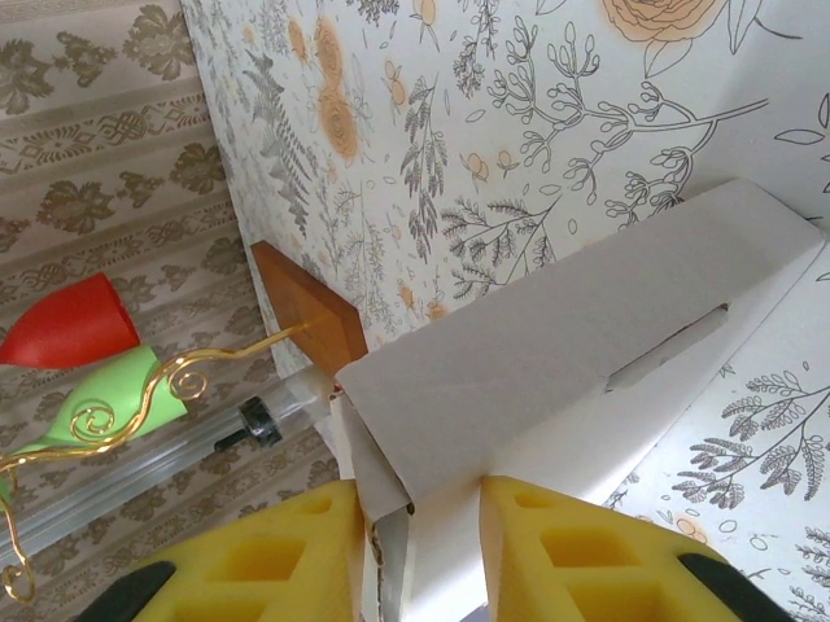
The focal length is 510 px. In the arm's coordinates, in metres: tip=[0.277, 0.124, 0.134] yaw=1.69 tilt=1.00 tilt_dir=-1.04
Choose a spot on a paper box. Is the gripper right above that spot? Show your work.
Paper box: pixel (549, 382)
Spot straight below the gripper: (425, 503)
Error right in the image ≈ 0.001 m
Error up in the image ≈ 0.015 m
Image right, in the arm's axes = (cos(yaw), sin(yaw)) = (cos(1.69), sin(1.69)) = (-0.119, 0.993)
Image up, in the arm's axes = (-sin(yaw), cos(yaw)) = (-0.993, -0.119)
Move = error right * image right + error up * image up = 0.001 * (-0.119, 0.993) + 0.015 * (-0.993, -0.119) = (-0.015, -0.001) m
Target = tip + move = (0.277, 0.124) + (-0.015, -0.001) = (0.262, 0.123) m
Length of the move = sqrt((-0.015)^2 + (-0.001)^2) = 0.015 m
Lined up (within 0.02 m)? 0.015 < 0.02, so yes
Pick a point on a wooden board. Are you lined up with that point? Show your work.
Wooden board: pixel (332, 340)
Spot straight below the gripper: (425, 503)
Error right in the image ≈ -0.273 m
Error up in the image ≈ -0.262 m, ignoring height (the point only appears above the landing spot because of the viewpoint)
Image right, in the arm's axes = (cos(yaw), sin(yaw)) = (cos(1.69), sin(1.69)) = (-0.119, 0.993)
Image up, in the arm's axes = (-sin(yaw), cos(yaw)) = (-0.993, -0.119)
Move = error right * image right + error up * image up = -0.273 * (-0.119, 0.993) + (-0.262) * (-0.993, -0.119) = (0.293, -0.240) m
Target = tip + move = (0.277, 0.124) + (0.293, -0.240) = (0.570, -0.116) m
Length of the move = sqrt(0.293^2 + (-0.240)^2) = 0.379 m
Lined up (within 0.02 m)? 0.379 >= 0.02, so no
